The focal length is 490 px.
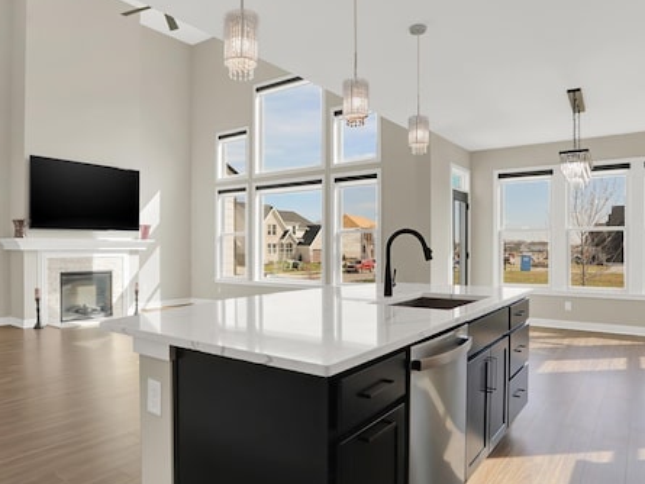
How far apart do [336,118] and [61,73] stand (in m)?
4.28

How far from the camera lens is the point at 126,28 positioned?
7.99 meters

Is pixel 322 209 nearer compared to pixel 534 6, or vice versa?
pixel 534 6

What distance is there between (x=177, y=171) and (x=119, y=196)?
1784mm

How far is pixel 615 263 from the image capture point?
23.1ft

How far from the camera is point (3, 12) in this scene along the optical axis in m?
6.78

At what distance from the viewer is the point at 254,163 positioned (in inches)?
346

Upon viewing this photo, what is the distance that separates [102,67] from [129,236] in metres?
2.80

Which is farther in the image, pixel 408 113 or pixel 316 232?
pixel 316 232

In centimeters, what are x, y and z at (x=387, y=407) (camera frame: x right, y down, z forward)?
(21, 54, 162)

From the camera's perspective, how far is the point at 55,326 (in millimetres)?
6696

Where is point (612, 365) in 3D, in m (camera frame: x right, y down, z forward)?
(2.89, 1.25, 5.18)

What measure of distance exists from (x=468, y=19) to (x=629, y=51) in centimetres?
155

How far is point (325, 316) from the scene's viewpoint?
2044 millimetres

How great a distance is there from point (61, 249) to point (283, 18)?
5.38 m

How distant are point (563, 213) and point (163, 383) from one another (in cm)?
695

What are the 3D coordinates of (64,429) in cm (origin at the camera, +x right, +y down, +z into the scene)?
(-167, 122, 302)

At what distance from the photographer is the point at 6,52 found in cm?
683

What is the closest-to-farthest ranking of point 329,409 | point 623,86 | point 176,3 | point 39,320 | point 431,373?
point 329,409, point 431,373, point 176,3, point 623,86, point 39,320

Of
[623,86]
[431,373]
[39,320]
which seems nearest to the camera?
[431,373]

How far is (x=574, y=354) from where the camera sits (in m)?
5.67

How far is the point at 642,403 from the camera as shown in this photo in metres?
3.99

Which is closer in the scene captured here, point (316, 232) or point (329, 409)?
point (329, 409)
